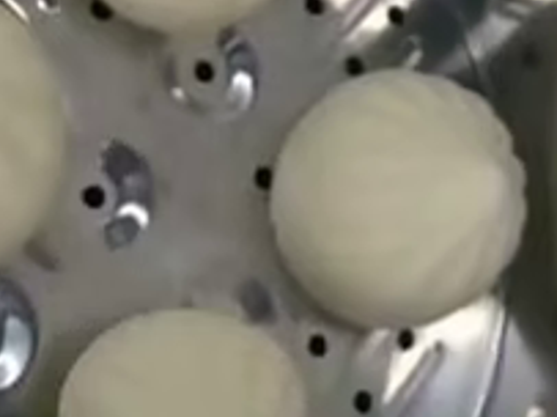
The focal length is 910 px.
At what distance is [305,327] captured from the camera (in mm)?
270

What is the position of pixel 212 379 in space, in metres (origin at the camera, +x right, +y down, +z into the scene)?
(-0.017, 0.043, 0.225)

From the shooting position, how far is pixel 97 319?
241 millimetres

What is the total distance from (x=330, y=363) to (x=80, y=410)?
8.3cm

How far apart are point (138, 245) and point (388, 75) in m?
0.08

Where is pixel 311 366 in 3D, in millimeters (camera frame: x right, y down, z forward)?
(9, 47, 270)

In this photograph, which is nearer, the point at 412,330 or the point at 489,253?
the point at 489,253

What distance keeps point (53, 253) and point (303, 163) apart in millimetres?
72

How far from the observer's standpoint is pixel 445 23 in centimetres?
29.9

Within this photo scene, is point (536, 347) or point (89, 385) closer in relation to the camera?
point (89, 385)

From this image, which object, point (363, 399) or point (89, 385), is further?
point (363, 399)

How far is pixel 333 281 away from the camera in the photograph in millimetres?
252

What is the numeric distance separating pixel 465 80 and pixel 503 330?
0.08 metres

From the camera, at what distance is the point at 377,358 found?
0.28 metres

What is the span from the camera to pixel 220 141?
0.869ft

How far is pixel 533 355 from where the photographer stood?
0.28 metres

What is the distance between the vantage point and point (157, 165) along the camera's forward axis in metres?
0.26

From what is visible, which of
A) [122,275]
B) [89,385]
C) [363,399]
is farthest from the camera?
[363,399]

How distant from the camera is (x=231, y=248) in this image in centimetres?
26.2

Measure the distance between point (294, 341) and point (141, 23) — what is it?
0.10 m

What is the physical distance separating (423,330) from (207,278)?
0.07 meters

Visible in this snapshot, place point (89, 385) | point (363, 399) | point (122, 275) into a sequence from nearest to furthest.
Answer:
point (89, 385) < point (122, 275) < point (363, 399)

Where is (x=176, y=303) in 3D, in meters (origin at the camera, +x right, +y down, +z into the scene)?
(-0.029, 0.027, 0.252)
